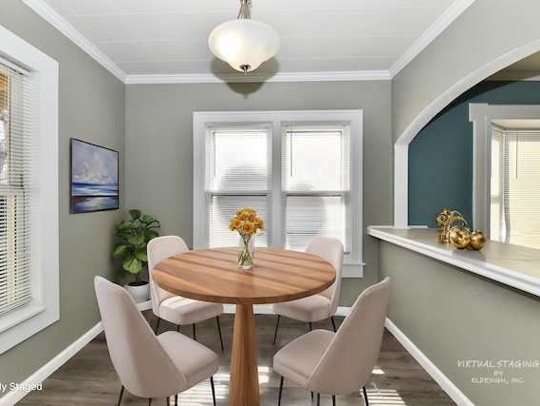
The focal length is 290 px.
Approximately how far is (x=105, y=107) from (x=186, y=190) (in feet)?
3.84

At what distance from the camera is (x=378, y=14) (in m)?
2.23

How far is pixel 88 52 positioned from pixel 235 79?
144 centimetres

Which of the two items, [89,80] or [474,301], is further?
[89,80]

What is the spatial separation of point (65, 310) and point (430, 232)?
332cm

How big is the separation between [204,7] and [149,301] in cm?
295

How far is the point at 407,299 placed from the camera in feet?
8.83

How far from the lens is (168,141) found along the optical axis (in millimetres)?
3338

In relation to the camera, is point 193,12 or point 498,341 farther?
point 193,12

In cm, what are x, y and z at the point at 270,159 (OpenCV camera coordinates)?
(-1, -50, 330)

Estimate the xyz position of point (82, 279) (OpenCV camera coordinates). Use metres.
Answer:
(-1.68, 0.68, 2.52)

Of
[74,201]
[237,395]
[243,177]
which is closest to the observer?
[237,395]

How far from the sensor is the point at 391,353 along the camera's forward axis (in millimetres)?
2543

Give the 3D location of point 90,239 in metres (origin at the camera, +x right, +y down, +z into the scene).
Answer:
(-1.68, 0.34, 2.64)

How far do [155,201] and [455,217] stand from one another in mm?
2978

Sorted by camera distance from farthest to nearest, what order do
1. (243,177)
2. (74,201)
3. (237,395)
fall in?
(243,177) > (74,201) > (237,395)

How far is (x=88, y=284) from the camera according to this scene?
2625mm

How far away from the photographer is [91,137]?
2662 millimetres

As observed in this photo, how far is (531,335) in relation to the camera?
56.9 inches

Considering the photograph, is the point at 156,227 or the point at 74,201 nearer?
the point at 74,201

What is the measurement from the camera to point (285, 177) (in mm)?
3314

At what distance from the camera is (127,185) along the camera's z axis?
131 inches

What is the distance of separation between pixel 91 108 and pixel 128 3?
1.05 m
